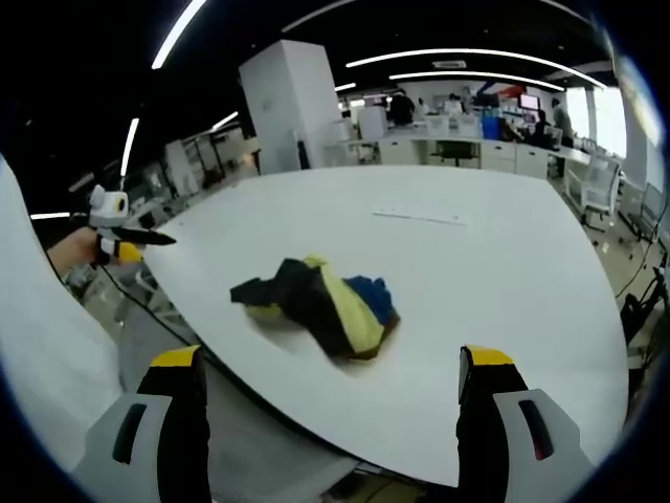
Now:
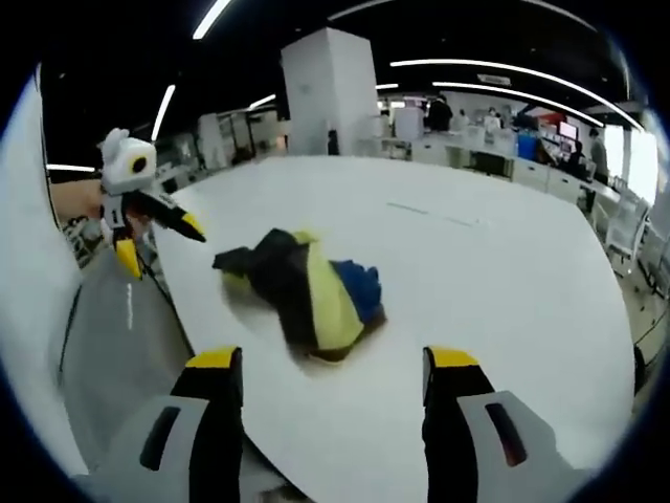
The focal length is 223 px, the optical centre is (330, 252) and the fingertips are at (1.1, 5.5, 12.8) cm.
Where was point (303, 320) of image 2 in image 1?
[335, 332]
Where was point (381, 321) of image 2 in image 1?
[396, 321]
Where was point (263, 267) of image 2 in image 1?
[289, 295]
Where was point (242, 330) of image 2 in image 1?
[281, 352]
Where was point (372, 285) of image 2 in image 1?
[382, 293]
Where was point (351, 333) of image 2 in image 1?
[376, 335]
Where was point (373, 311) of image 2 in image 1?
[388, 314]
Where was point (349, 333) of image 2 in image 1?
[374, 336]
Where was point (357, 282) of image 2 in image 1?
[370, 292]
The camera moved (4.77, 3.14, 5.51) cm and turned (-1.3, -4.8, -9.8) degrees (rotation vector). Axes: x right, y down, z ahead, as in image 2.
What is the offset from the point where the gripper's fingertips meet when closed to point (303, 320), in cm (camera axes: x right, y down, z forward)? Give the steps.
Same point in image 1: (335, 332)
Lens distortion: small
Without the rotation = (335, 332) rotated by (1.3, 4.8, 9.8) degrees = (340, 328)
Disparity in x = 340 - 303 = 37 px
Pixels from centre = 340 - 330 = 10 px
Depth = (focal length · move right - pixels from centre · move ahead) / disparity = (223 · 4.77 - 10 · 5.51) / 37 = (1063.71 - 55.1) / 37 = 1008.61 / 37 = 27.3 cm
Right of the camera ≈ -3.5 cm
Down from the camera ≈ 8.6 cm
Offset = (right, down, depth) - fingertips = (-3.5, 8.6, 27.3) - (1.1, 5.5, 12.8) = (-4.6, 3.1, 14.5) cm
Would the fingertips close on that exact spot? no
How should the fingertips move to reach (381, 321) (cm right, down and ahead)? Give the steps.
Same point in image 1: (396, 321)
Lens distortion: small
Without the rotation = (396, 321) rotated by (1.3, 4.8, 9.8) degrees = (404, 329)
Disparity in x = 404 - 381 = 23 px
Pixels from centre = 404 - 330 = 74 px
Depth = (focal length · move right - pixels from centre · move ahead) / disparity = (223 · 4.77 - 74 · 5.51) / 23 = (1063.71 - 407.74) / 23 = 655.97 / 23 = 28.5 cm
Right of the camera ≈ 6.8 cm
Down from the camera ≈ 9.4 cm
Offset = (right, down, depth) - fingertips = (6.8, 9.4, 28.5) - (1.1, 5.5, 12.8) = (5.7, 3.9, 15.7) cm
Would the fingertips close on that exact spot? no
